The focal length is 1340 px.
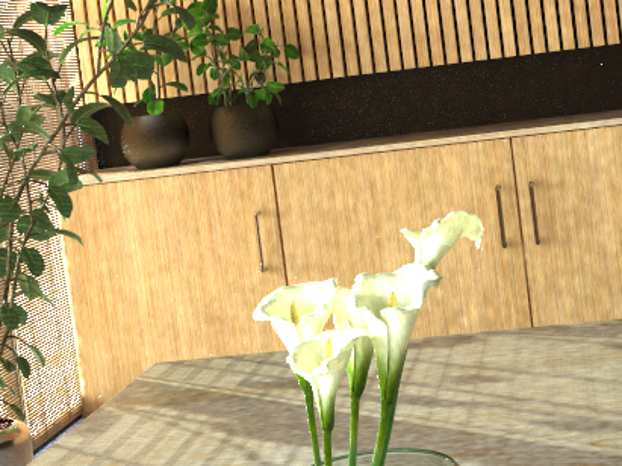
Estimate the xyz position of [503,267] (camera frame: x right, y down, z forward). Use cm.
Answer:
(98, 17, 681)

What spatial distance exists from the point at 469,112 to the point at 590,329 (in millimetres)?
4184

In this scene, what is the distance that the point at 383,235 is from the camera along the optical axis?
6.90m

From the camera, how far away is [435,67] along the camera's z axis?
24.7 ft

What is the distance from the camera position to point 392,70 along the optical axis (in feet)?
24.2

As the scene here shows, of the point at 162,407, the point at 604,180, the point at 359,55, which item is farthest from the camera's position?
the point at 359,55

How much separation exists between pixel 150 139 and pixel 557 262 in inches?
88.0

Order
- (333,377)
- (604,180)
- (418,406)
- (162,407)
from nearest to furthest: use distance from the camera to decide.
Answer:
(333,377) → (418,406) → (162,407) → (604,180)

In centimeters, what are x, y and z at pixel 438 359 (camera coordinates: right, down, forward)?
(32, 31, 335)

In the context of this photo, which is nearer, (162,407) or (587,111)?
(162,407)

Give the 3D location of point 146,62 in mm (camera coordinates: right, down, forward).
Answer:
(-631, -653, 5151)

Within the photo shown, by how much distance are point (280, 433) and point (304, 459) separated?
22cm

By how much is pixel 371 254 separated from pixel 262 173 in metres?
0.70

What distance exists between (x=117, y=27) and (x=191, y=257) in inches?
58.0

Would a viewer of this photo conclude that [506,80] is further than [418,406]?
Yes

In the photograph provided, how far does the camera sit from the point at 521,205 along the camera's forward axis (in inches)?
266

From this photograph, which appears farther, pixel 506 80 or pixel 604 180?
pixel 506 80

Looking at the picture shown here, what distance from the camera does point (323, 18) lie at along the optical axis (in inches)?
292

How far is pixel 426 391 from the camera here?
305cm

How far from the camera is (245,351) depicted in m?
7.11

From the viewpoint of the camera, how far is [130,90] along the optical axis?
7659 millimetres

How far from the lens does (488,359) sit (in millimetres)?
3274

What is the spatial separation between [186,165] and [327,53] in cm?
102
